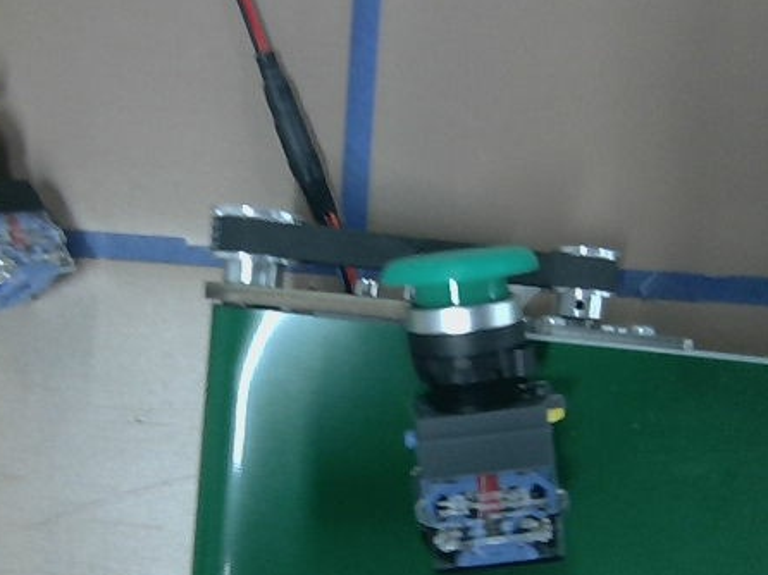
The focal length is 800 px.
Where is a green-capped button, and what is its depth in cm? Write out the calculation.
Pixel: (458, 276)
Endpoints: (386, 285), (530, 271)
Apparent size = √((530 - 386)² + (285 - 271)²) = 145 px
Real size ≈ 3.8 cm
Depth = focal length · real size / apparent size = 800 · 3.8 / 145 = 21.0 cm
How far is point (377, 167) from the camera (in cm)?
28.8
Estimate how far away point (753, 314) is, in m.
0.282
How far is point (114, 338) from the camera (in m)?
0.302
